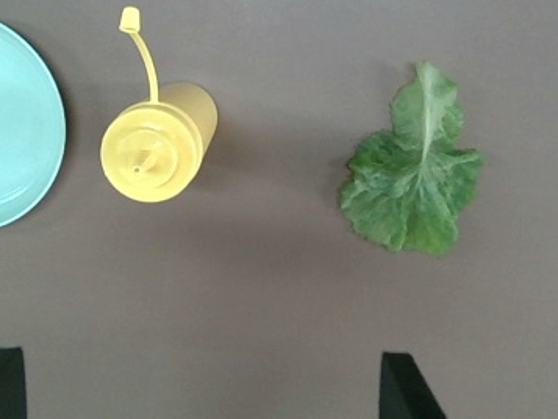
The z-distance from the camera to pixel 78,261 is 57.1 cm.
In the real scene, pixel 74,78 and pixel 78,261 are separated by 17.3 cm, point to point.
Pixel 2,363 and pixel 286,19 sit about 42.4 cm from each other.
Of the two, pixel 74,78 and pixel 2,363, the one nearest the camera is pixel 2,363.
